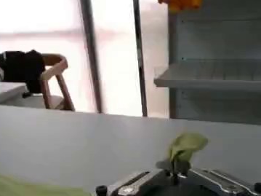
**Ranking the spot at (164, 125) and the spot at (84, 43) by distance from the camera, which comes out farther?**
The farther one is the spot at (84, 43).

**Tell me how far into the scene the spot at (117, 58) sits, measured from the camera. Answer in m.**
It's roughly 1.83 m from the lens.

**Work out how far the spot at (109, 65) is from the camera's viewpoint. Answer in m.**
Depth: 1.88 m.

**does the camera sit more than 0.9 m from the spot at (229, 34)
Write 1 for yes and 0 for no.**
1

